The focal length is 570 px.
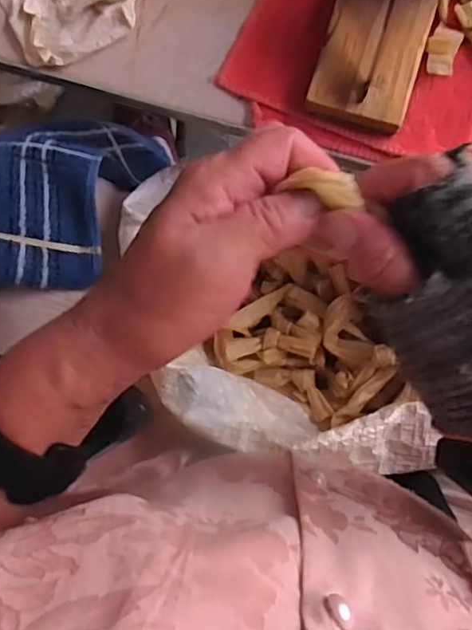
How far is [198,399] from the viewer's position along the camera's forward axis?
39.3 centimetres

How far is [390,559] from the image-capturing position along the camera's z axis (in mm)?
217

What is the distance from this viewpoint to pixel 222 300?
219mm

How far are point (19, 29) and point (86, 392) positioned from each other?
26.8 cm

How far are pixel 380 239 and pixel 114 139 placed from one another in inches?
13.13

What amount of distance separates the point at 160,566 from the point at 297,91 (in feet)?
0.93

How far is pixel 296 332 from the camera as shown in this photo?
484 millimetres

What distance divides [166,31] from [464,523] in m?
0.40

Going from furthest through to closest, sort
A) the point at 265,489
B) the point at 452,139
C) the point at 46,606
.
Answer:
1. the point at 452,139
2. the point at 265,489
3. the point at 46,606

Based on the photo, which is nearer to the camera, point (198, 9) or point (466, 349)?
point (466, 349)

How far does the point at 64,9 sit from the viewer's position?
14.54 inches

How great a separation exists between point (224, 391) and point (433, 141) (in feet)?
0.72

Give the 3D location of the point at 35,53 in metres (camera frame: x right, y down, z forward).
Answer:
(-0.128, -0.168, 0.371)

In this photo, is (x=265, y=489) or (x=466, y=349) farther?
(x=265, y=489)

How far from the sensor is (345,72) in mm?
340

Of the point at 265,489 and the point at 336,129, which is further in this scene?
the point at 336,129

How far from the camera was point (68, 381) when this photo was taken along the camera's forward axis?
0.755ft

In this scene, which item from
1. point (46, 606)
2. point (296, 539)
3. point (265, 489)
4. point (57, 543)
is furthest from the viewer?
point (265, 489)

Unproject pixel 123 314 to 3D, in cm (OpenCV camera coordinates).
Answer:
(-4.3, 0.0, 22.1)

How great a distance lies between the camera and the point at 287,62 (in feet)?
1.17

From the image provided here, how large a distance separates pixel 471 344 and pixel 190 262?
0.10 metres

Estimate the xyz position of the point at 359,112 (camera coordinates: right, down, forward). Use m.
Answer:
(0.075, -0.122, 0.339)

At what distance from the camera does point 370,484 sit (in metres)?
0.29
